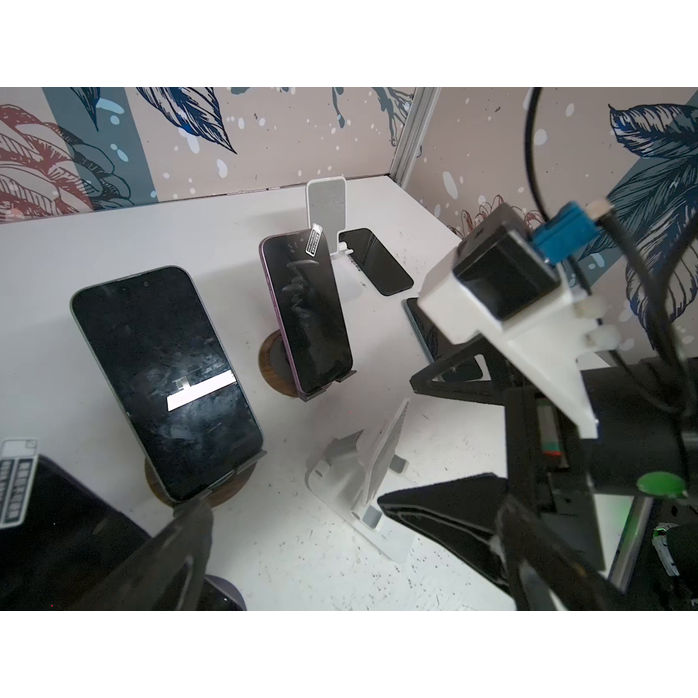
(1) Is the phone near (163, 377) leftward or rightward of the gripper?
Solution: left
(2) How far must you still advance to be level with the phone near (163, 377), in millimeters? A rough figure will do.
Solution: 111
